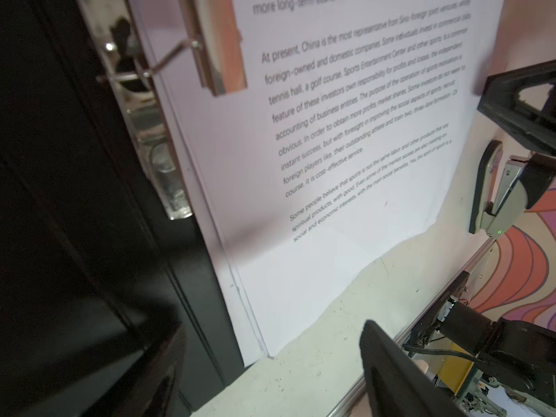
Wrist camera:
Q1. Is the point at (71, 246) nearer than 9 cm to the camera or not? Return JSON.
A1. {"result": true}

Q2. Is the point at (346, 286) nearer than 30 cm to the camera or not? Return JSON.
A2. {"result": true}

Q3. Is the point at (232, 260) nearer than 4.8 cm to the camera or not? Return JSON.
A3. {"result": false}

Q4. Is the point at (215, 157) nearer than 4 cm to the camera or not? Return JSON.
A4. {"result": false}

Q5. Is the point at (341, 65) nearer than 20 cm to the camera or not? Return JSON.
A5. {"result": true}

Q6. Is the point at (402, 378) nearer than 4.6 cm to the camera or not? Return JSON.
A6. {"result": false}

